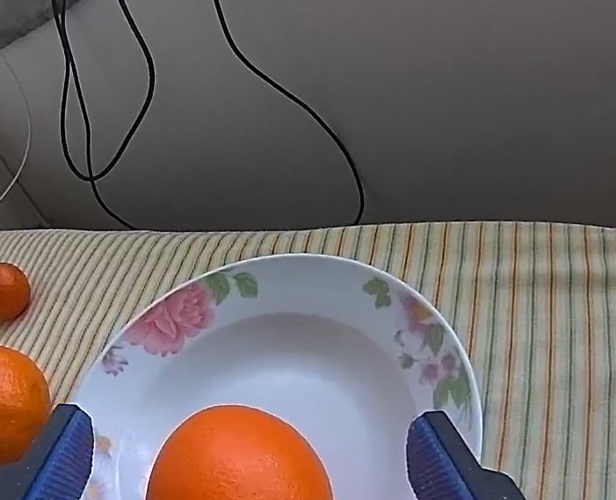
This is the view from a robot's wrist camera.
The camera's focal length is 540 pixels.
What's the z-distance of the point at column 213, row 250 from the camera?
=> It's about 32.3 cm away.
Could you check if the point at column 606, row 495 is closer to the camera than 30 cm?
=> Yes.
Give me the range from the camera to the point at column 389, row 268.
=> Maybe 28.1 cm.
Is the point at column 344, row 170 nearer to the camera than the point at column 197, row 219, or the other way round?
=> The point at column 344, row 170 is closest.
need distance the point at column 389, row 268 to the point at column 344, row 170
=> My estimate is 20.0 cm.
